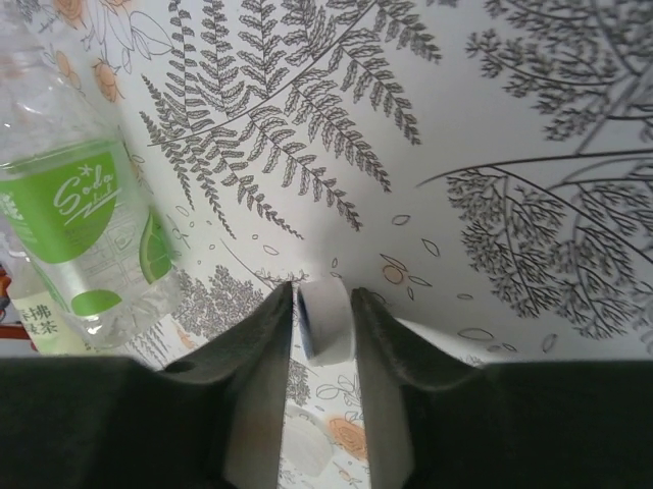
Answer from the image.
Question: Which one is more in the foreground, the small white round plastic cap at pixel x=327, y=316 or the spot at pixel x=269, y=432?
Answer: The spot at pixel x=269, y=432, I think.

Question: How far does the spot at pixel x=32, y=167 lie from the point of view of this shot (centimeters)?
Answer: About 17 centimeters.

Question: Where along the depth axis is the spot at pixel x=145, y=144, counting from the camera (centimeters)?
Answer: The camera is 19 centimeters from the spot at pixel x=145, y=144.

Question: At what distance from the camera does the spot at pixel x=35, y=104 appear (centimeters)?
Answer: Maybe 18 centimeters.

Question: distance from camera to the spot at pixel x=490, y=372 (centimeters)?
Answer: Approximately 3 centimeters.

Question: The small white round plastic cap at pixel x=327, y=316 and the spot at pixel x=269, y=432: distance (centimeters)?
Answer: roughly 5 centimeters

